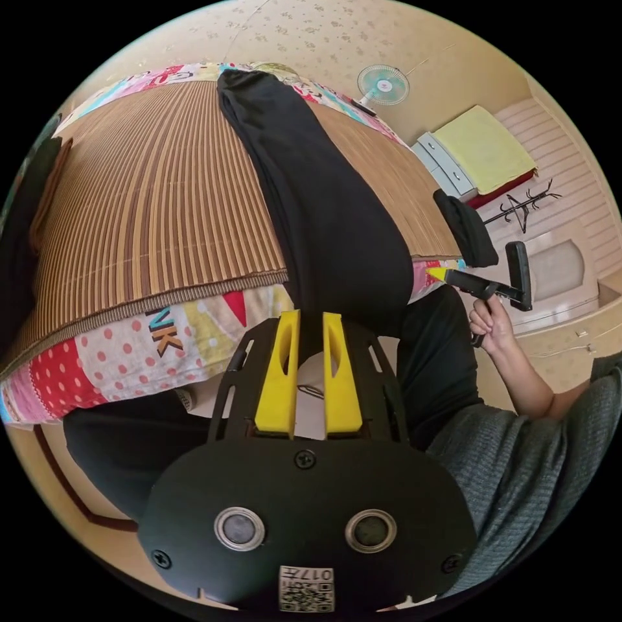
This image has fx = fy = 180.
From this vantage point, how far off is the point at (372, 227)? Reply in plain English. It's roughly 31.1 cm from the lens.
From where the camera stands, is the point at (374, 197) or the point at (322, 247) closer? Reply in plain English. The point at (322, 247) is nearer.
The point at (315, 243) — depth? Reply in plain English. Approximately 24.2 cm.
